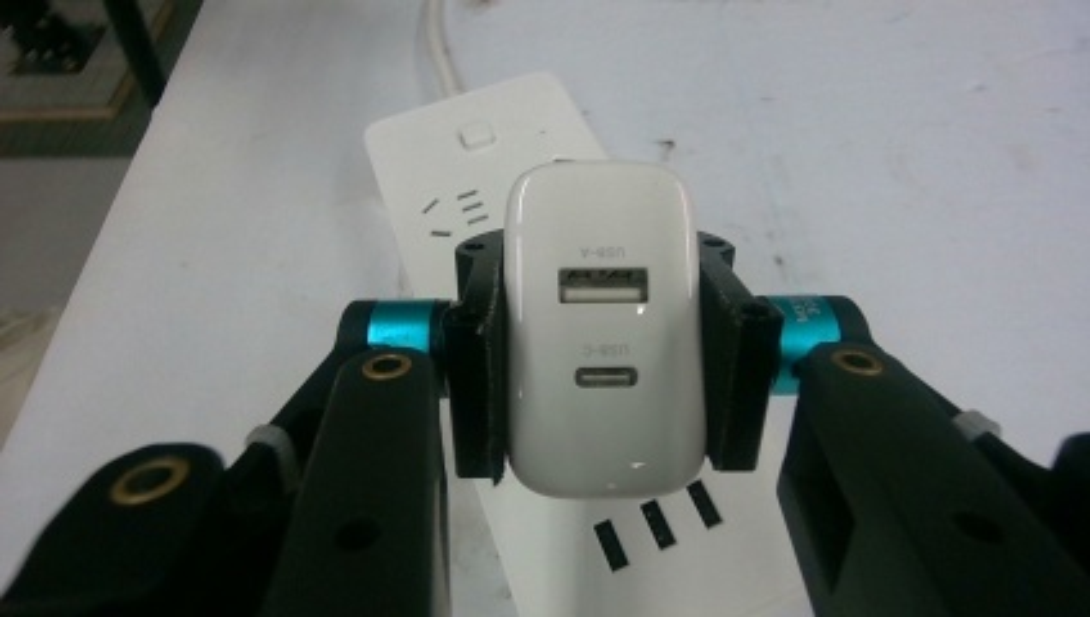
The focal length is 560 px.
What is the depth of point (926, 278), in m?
0.22
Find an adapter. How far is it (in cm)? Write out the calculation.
Position in the image: (600, 237)
Edges: (599, 162), (608, 496)
Apparent size = √((608 − 599)² + (496 − 162)²) = 334 px
True size ≈ 5.9 cm
Depth = focal length × true size / apparent size = 560 × 5.9 / 334 = 9.9 cm
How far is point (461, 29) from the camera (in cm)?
30.9
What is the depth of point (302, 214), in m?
0.25
